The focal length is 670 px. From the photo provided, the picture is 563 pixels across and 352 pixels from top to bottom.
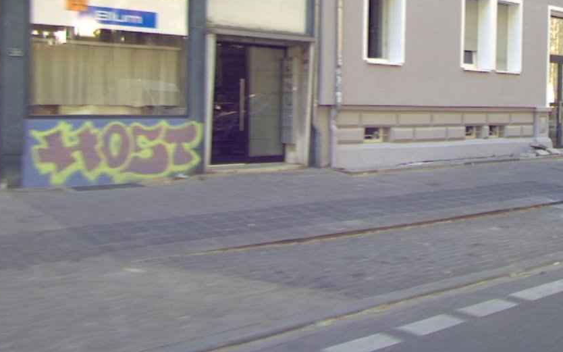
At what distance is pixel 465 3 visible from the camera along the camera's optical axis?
1508 cm

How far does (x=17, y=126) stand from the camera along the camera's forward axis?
9.99 m

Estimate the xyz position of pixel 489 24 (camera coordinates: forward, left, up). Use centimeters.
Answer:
(1547, -499, 348)

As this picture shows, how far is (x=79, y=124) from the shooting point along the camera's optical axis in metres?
10.5

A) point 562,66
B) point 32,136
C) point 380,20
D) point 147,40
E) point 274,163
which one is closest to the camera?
point 32,136

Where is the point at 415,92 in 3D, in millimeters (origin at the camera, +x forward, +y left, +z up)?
(14138, -2897, 1702)

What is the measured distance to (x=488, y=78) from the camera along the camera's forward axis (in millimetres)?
15500

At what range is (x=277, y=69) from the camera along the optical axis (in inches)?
513

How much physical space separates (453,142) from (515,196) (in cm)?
493

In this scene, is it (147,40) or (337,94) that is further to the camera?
(337,94)

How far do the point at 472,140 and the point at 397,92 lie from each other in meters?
2.80

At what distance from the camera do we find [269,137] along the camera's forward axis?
13.1m

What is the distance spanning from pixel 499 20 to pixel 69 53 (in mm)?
10471

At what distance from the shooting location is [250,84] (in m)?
12.6

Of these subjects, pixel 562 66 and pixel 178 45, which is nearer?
pixel 178 45

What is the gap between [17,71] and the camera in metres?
9.88

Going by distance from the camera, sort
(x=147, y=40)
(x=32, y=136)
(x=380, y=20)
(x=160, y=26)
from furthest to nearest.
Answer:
(x=380, y=20) → (x=147, y=40) → (x=160, y=26) → (x=32, y=136)

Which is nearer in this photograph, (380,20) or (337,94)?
(337,94)

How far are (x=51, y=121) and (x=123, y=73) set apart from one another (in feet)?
4.74

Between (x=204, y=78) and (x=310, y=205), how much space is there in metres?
3.61

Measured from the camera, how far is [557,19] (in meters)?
19.1

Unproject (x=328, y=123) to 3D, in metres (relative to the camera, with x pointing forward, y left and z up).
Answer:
(13.08, -0.94, 0.99)

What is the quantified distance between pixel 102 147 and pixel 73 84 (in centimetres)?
106
